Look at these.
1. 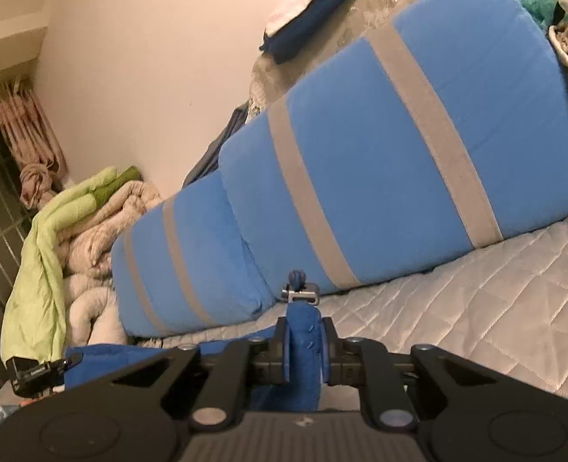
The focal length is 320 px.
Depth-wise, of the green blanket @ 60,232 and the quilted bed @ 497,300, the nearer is the quilted bed.
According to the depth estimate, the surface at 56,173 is 56 inches from the camera.
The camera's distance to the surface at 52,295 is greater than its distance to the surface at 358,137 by 13 inches.
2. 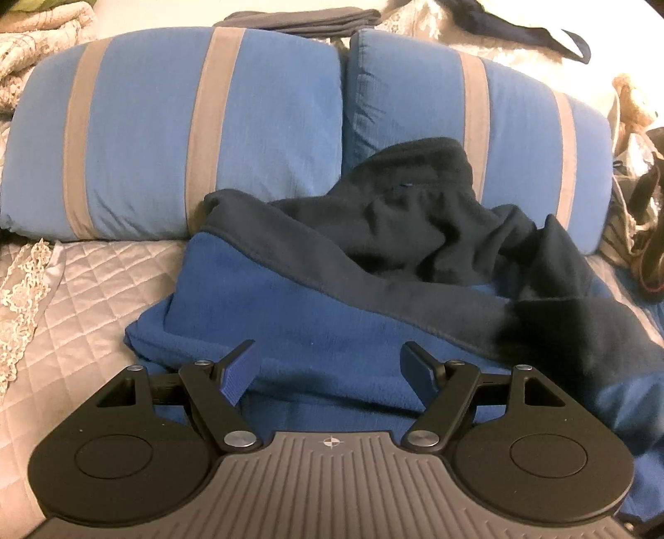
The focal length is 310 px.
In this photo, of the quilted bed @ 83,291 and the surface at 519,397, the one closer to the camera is the surface at 519,397.
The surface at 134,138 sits 12 inches from the camera.
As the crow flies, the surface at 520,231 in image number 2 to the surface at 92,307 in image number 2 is 23 inches.
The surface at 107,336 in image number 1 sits 32 inches from the camera.
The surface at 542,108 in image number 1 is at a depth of 9 inches.
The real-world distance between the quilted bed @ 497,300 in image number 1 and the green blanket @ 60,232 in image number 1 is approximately 45 inches.
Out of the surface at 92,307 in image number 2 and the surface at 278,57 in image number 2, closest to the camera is the surface at 92,307 in image number 2.
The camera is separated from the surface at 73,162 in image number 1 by 56 inches.
